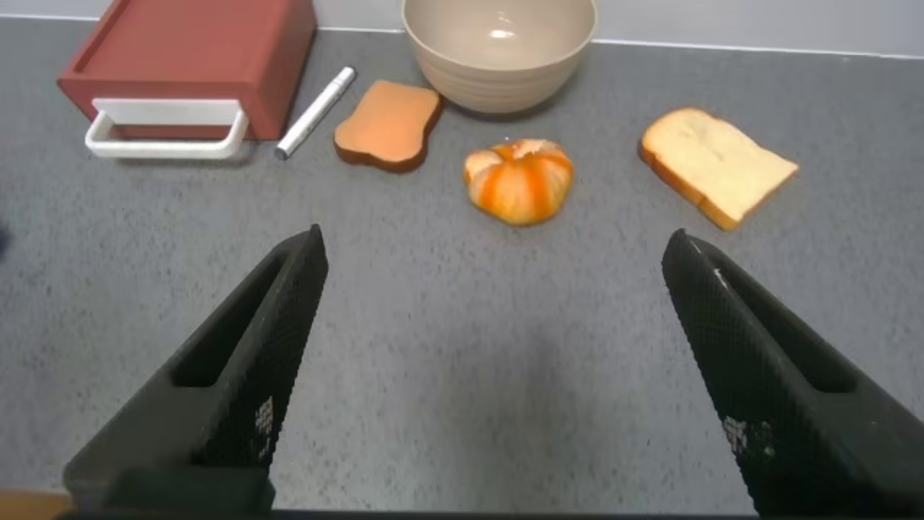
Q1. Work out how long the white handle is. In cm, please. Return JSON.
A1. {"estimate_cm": 15.5}

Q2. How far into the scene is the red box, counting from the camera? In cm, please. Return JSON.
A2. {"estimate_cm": 47.8}

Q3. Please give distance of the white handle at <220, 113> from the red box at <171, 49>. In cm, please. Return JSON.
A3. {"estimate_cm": 9.1}

